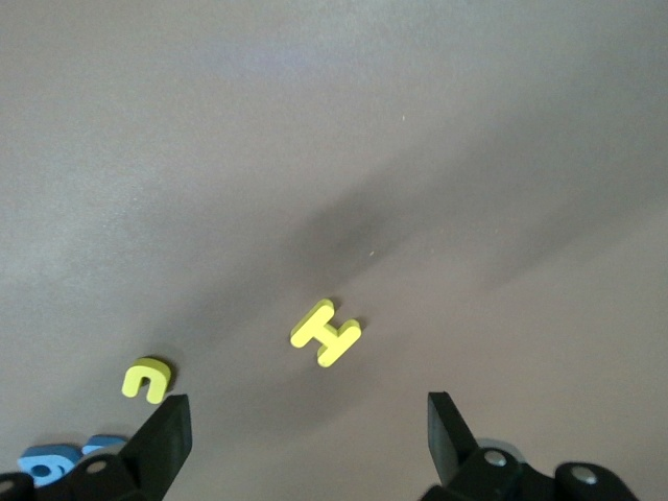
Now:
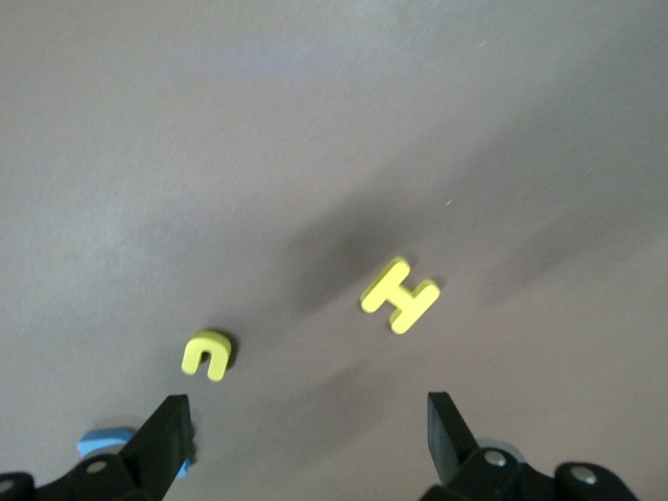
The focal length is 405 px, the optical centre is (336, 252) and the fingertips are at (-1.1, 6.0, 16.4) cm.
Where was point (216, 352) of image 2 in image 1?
[156, 378]
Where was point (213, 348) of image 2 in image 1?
[153, 374]
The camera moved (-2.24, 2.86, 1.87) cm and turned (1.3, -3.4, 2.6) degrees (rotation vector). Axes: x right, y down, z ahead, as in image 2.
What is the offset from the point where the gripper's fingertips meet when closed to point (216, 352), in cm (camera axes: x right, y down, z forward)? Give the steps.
In image 1: (156, 378)
Lens distortion: small
Corrected for the turn = (156, 378) rotated by (-1.3, 3.4, -2.6) degrees = (189, 392)
Parallax in y = 392 − 352 = 40 px
Pixels from centre = 392 − 252 = 140 px
Depth = (focal length × move down − pixels from centre × move ahead) / parallax = (405 × 2.86 − 140 × 1.87) / 40 = (1158.3 − 261.8) / 40 = 896.5 / 40 = 22.4 cm
Right of the camera = (x − centre x) × depth / focal length = (216 − 336) × 22.4 / 405 = -6.6 cm
Down from the camera = (y − centre y) × depth / focal length = (352 − 252) × 22.4 / 405 = 5.5 cm
Offset = (right, down, depth) − fingertips = (-6.6, 5.5, 22.4) − (-1.1, 6.0, 16.4) = (-5.5, -0.5, 6.0) cm
Between the fingers? no
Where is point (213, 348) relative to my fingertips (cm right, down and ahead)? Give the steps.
In image 1: (153, 374)
Lens distortion: small
Corrected for the turn = (153, 374) rotated by (-1.3, 3.4, -2.6) degrees = (186, 389)
Parallax in y = 389 − 348 = 41 px
Pixels from centre = 389 − 252 = 137 px
Depth = (focal length × move down − pixels from centre × move ahead) / parallax = (405 × 2.86 − 137 × 1.87) / 41 = (1158.3 − 256.19) / 41 = 902.11 / 41 = 22.0 cm
Right of the camera = (x − centre x) × depth / focal length = (213 − 336) × 22.0 / 405 = -6.7 cm
Down from the camera = (y − centre y) × depth / focal length = (348 − 252) × 22.0 / 405 = 5.2 cm
Offset = (right, down, depth) − fingertips = (-6.7, 5.2, 22.0) − (-1.1, 6.0, 16.4) = (-5.6, -0.8, 5.6) cm
Between the fingers? no
